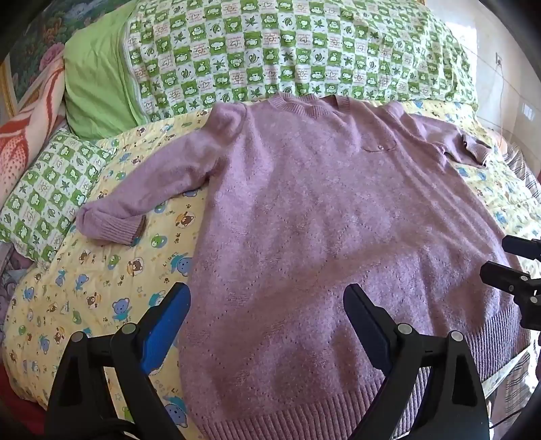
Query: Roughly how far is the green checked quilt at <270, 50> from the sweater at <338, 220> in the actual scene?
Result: 16.5 inches
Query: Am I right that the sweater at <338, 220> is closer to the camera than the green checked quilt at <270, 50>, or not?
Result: Yes
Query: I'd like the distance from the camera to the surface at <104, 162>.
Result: 14.7 inches
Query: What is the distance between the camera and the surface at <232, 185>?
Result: 10.7 inches
